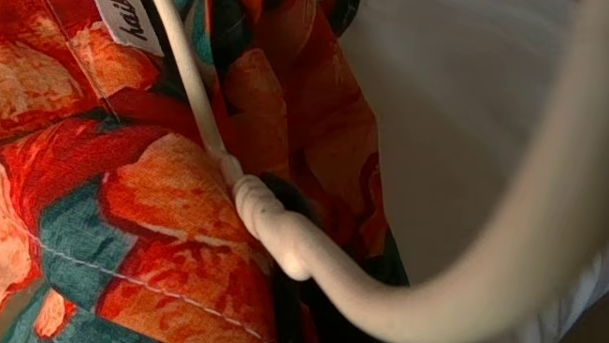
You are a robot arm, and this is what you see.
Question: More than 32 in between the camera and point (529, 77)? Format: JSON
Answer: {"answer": false}

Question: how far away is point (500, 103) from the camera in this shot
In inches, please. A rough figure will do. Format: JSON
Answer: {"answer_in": 17}

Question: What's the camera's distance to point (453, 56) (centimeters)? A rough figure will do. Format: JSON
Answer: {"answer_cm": 42}

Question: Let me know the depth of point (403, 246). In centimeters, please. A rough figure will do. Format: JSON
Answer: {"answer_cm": 36}

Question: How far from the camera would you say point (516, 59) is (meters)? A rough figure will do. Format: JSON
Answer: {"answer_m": 0.44}

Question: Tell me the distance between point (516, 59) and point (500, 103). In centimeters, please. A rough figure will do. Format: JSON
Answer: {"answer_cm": 4}

